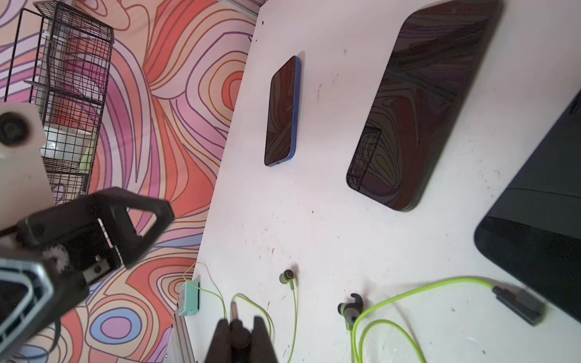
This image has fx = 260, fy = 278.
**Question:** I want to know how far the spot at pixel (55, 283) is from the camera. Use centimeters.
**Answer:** 11 centimeters

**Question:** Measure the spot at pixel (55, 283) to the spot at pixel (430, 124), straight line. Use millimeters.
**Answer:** 259 millimeters

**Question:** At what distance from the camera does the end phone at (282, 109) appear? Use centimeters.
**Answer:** 41 centimeters

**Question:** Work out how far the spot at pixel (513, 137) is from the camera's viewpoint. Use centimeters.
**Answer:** 18 centimeters

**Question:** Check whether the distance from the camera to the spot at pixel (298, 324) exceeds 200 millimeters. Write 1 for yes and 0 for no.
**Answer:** 1

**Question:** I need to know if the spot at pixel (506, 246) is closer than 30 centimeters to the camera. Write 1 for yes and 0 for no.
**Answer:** 1

